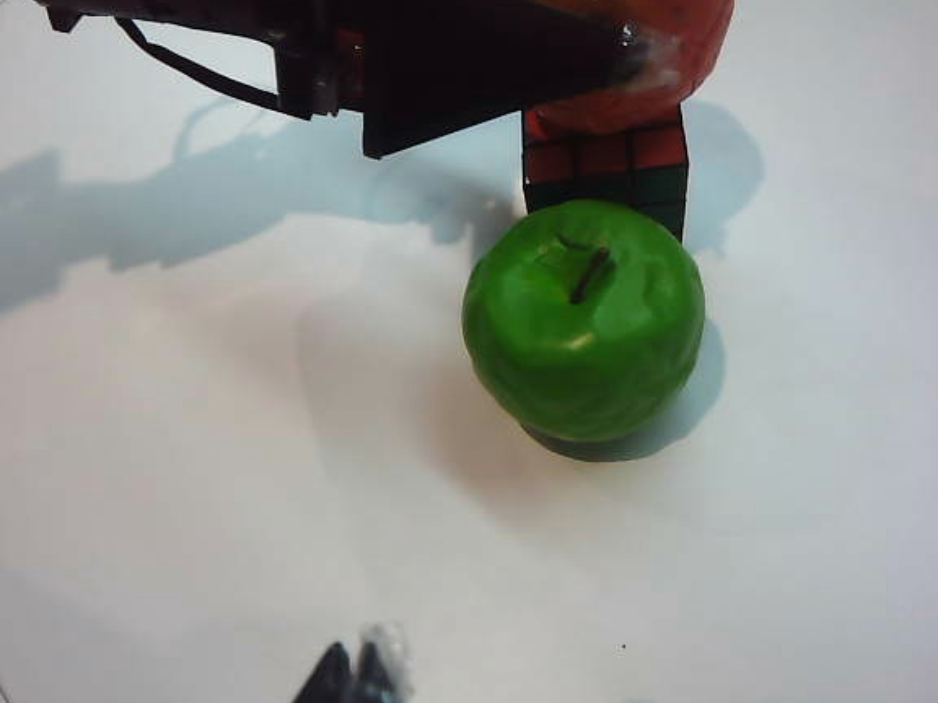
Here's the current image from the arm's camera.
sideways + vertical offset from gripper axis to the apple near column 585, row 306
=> Right by 2.2 inches, down by 0.8 inches.
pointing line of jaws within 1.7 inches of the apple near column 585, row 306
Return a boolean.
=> False
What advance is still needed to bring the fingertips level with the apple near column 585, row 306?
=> ~5.6 inches.
